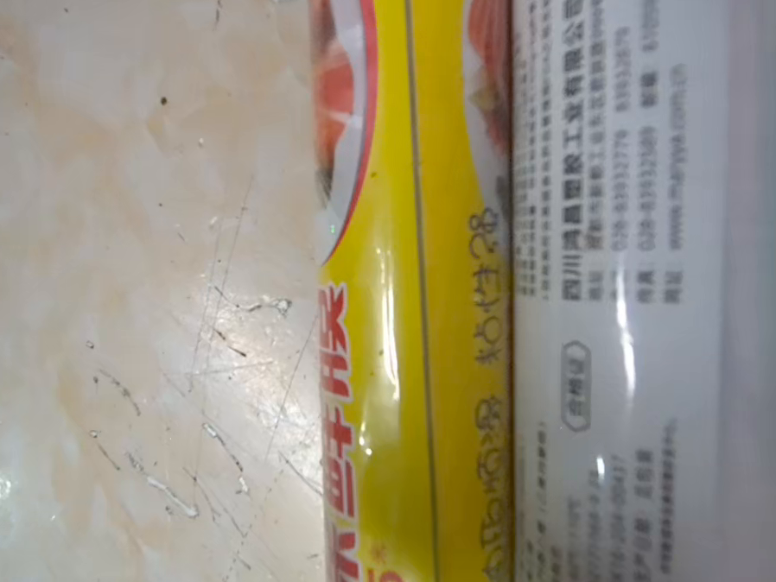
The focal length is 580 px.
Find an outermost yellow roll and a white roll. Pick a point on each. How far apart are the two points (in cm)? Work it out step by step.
Outermost yellow roll: pixel (402, 343), depth ~ 10.5 cm
White roll: pixel (679, 250), depth ~ 8.4 cm
Offset in the image plane ~ 4.0 cm
Depth offset = 10.5 - 8.4 = 2.1 cm
Total distance = sqrt(offset in the image plane**2 + depth offset**2) = sqrt(4.0**2 + 2.1**2) = 4.5 cm
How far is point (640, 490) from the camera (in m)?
0.089
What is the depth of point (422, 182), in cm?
10.3
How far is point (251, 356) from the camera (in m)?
0.158
